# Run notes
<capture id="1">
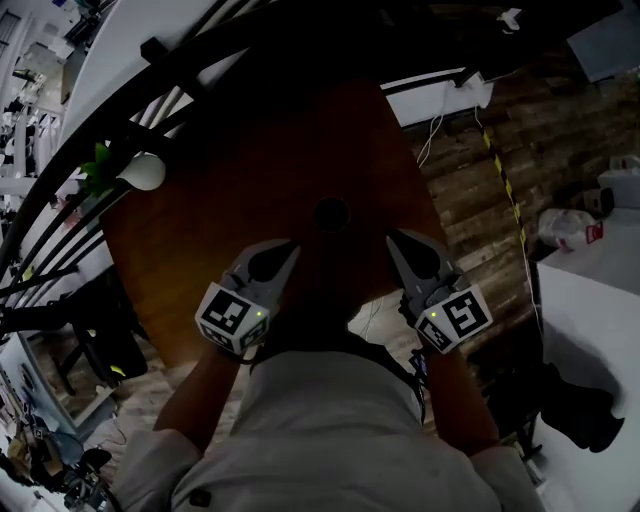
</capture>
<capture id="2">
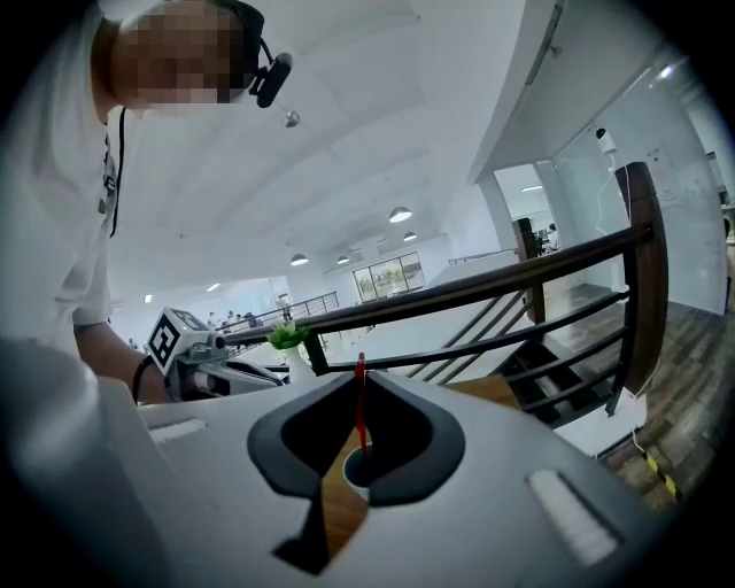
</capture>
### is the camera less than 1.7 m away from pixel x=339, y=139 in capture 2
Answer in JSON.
{"estimate": false}

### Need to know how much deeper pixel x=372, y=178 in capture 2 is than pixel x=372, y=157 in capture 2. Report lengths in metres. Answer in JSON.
{"estimate_m": 0.79}

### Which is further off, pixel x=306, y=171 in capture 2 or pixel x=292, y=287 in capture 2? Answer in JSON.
{"estimate": "pixel x=292, y=287 in capture 2"}

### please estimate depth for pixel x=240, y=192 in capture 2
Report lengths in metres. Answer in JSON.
{"estimate_m": 3.06}

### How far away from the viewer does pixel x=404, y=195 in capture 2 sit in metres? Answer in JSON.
{"estimate_m": 5.32}

